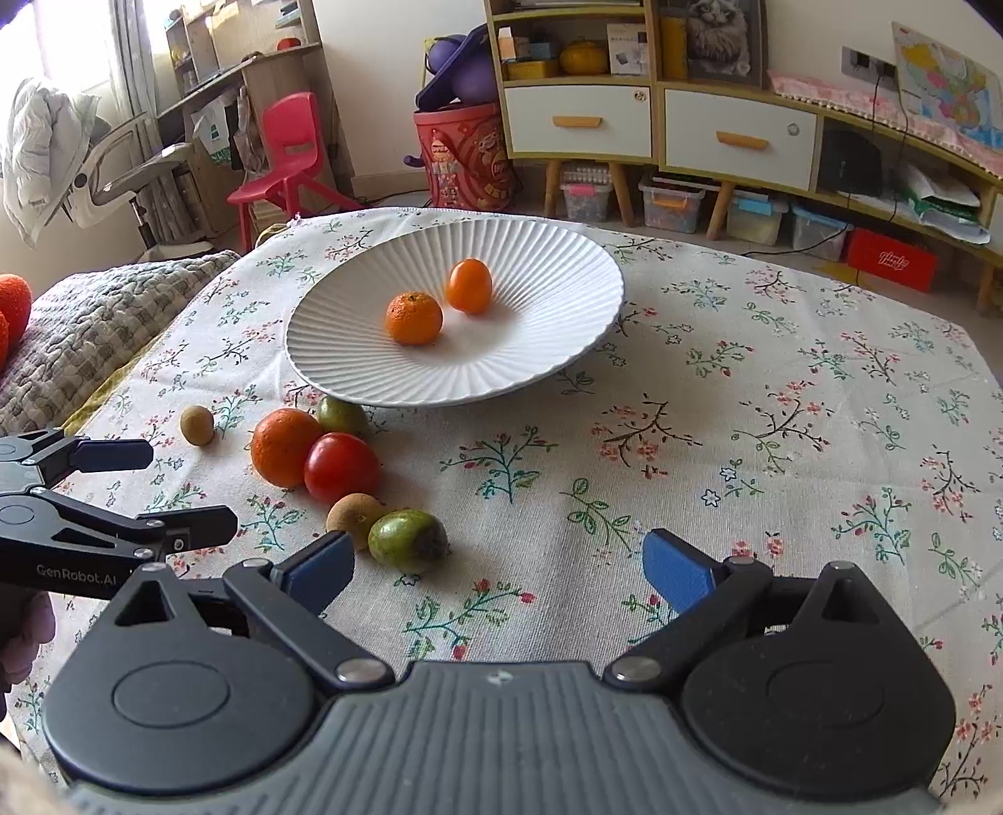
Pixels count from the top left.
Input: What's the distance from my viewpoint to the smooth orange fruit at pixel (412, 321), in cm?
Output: around 28.3 cm
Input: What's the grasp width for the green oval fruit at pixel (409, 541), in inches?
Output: around 1.3 in
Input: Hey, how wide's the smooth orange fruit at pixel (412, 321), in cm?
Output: around 3.7 cm
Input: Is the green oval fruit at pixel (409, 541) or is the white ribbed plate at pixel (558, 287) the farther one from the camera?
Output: the white ribbed plate
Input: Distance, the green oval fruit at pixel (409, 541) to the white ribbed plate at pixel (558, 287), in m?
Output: around 0.196 m
